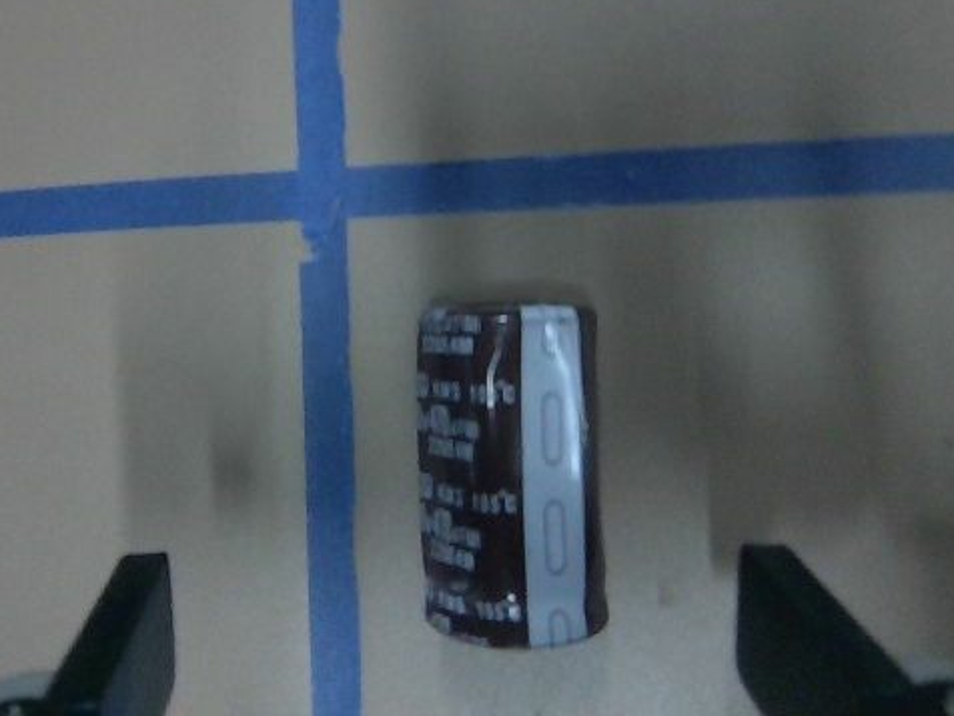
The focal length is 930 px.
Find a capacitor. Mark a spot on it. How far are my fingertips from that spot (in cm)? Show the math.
Where the fingertips would meet: pixel (445, 571), depth ≈ 16.0 cm
Capacitor: pixel (512, 474), depth ≈ 13.9 cm
Ahead = object depth − fingertip depth = 13.9 − 16.0 = -2.1 cm
Right of the fingertips ≈ 0.8 cm
Down from the fingertips ≈ -2.2 cm
Distance = √(ahead² + right² + down²) = √((-2.1)² + 0.8² + (-2.2)²) = 3.1 cm
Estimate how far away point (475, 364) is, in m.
0.14
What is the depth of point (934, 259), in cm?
15.6
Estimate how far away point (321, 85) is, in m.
0.18
